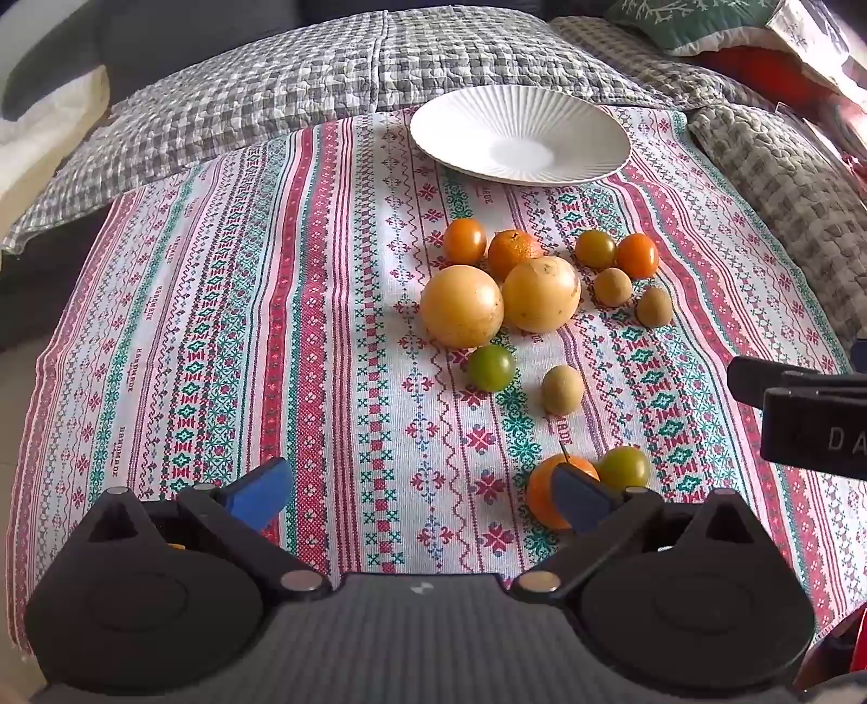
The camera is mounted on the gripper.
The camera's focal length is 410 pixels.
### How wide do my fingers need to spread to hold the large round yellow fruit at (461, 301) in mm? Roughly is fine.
50 millimetres.

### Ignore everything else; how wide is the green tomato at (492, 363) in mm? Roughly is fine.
28 millimetres.

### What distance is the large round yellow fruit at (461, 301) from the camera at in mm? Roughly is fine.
228 millimetres.

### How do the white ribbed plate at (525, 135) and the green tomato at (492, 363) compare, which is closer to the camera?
The green tomato.

